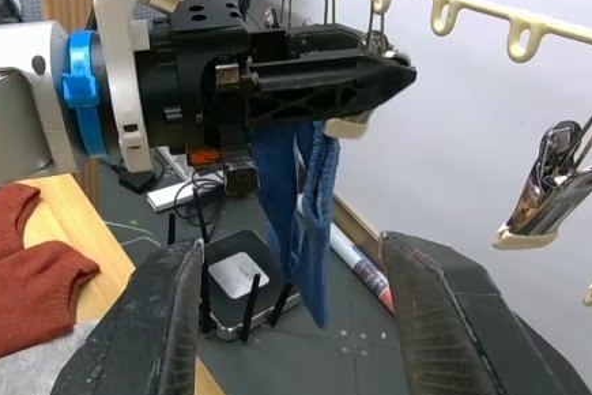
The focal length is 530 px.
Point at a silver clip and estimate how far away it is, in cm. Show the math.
Location: (557, 187)
Edge pixels: (537, 155), (585, 199)
Size in pixels = √((585 − 537)² + (199 − 155)²) = 65 px
Real size ≈ 2.6 cm
Depth = focal length × real size ÷ size in pixels = 530 × 2.6 ÷ 65 = 21.2 cm
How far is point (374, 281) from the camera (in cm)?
120.1
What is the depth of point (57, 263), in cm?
40.7
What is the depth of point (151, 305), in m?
0.076
